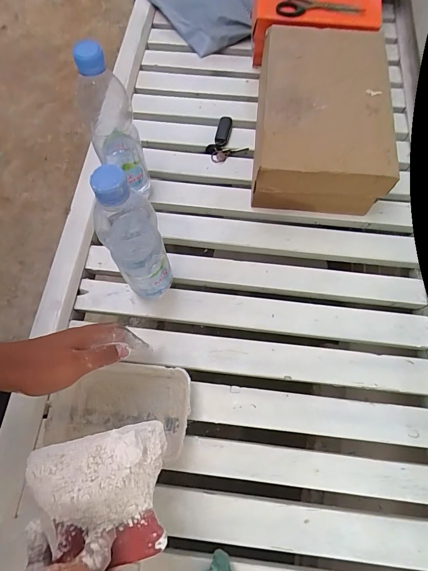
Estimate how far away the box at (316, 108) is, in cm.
56.7
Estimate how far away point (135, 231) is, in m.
0.374
